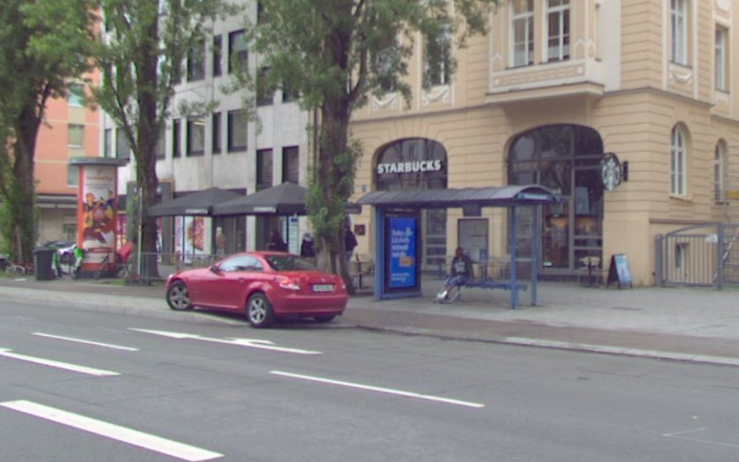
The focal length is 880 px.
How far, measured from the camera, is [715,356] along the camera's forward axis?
11.8 m

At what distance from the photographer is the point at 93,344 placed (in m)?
13.1

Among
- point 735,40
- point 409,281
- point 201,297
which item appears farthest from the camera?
point 735,40

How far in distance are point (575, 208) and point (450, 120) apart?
5.59 m

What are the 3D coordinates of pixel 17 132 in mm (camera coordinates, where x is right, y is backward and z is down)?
(-13406, -34310, -3649)

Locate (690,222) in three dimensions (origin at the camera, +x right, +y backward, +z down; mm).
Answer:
(9643, -25948, -248)

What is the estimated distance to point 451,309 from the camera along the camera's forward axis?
1934 centimetres

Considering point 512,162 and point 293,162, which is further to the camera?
point 293,162

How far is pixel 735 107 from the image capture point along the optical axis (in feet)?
102

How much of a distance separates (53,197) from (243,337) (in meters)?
54.1

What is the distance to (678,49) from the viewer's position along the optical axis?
2648 centimetres

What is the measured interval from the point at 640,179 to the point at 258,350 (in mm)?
15525

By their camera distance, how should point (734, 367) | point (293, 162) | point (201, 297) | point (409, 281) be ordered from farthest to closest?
point (293, 162) → point (409, 281) → point (201, 297) → point (734, 367)

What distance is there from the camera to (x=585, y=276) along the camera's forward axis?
84.0ft

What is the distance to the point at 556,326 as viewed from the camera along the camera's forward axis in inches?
624

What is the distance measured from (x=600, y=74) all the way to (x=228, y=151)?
1822 centimetres

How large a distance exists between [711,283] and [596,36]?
8.29 m

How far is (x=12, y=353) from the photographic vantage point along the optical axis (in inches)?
469

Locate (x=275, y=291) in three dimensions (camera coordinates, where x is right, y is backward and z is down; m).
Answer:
(-1.62, -15.56, 1.03)

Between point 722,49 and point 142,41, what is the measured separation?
1978 centimetres

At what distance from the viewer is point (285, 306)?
15470mm

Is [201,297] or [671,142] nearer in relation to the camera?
[201,297]

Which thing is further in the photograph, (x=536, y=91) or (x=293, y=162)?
(x=293, y=162)
